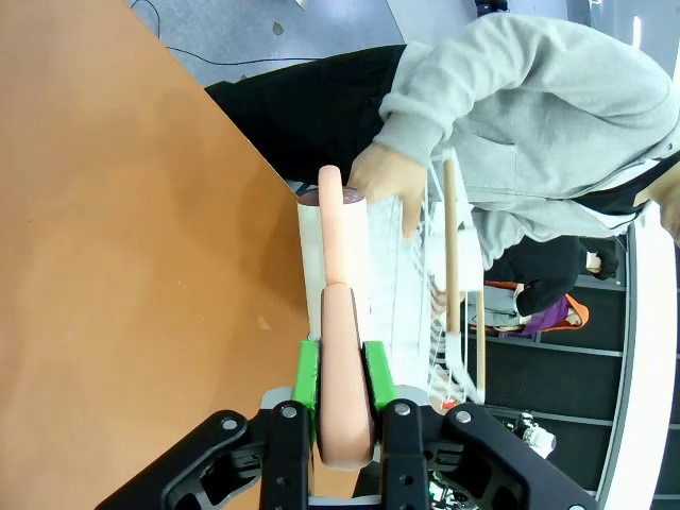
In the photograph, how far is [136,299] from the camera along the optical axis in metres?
0.394

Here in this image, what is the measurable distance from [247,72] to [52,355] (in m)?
1.624

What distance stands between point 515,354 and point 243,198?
15.595 feet

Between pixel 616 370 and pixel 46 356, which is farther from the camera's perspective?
pixel 616 370

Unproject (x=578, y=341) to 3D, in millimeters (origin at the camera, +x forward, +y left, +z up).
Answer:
(4182, -3045, -1027)

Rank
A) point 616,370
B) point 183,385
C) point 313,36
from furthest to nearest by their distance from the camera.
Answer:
point 616,370 → point 313,36 → point 183,385

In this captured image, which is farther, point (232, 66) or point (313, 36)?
point (313, 36)

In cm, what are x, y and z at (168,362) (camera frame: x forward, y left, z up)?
(43.6, 21.3, -12.7)

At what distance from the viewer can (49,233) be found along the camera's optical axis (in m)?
0.294

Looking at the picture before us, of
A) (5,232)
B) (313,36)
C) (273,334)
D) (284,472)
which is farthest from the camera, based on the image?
(313,36)

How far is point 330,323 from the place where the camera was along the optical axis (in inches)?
6.03

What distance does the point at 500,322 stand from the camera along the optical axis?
3033 mm

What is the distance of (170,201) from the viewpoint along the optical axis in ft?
1.394

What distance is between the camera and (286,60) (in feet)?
6.003

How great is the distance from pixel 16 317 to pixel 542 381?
5.001 m

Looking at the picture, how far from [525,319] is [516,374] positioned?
1856 mm

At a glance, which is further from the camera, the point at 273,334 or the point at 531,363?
the point at 531,363

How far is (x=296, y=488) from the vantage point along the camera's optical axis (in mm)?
76

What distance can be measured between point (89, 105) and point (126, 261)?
0.571 ft

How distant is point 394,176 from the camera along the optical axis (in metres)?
0.415

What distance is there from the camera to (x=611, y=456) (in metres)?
3.337

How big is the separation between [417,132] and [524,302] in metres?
2.125

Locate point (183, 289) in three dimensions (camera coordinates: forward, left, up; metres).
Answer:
(0.454, 0.195, -0.036)
